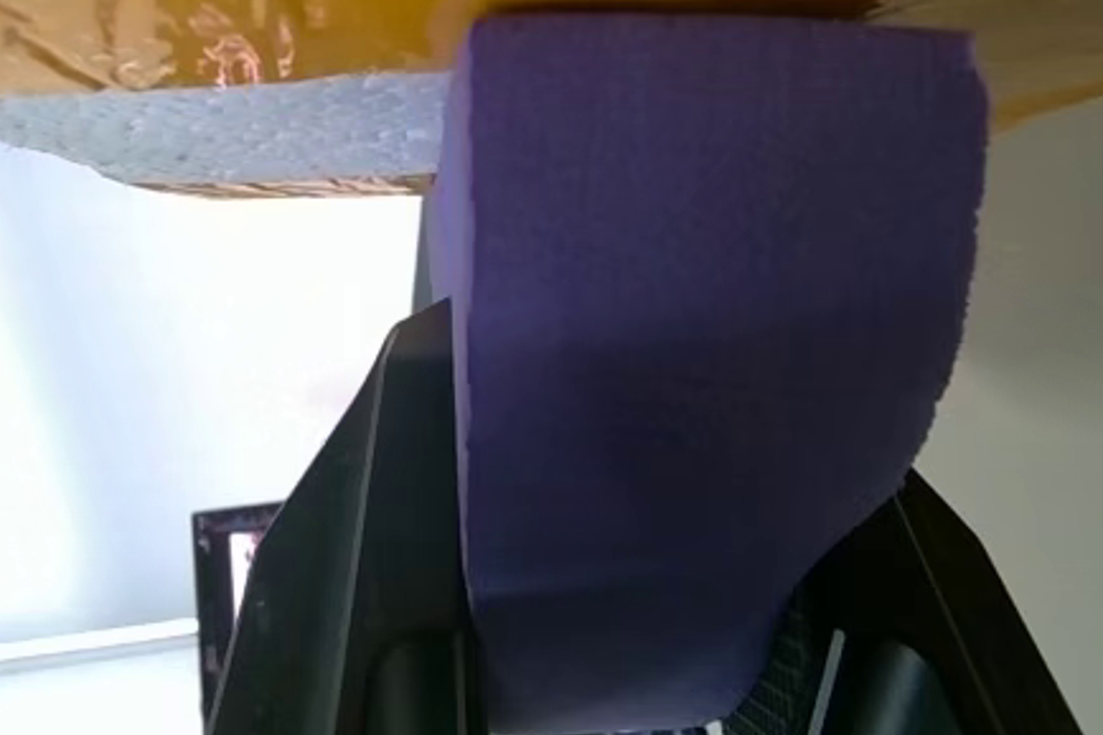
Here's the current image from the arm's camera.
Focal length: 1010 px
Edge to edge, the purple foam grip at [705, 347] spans 3 centimeters.
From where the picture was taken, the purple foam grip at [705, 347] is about 6 centimeters away.
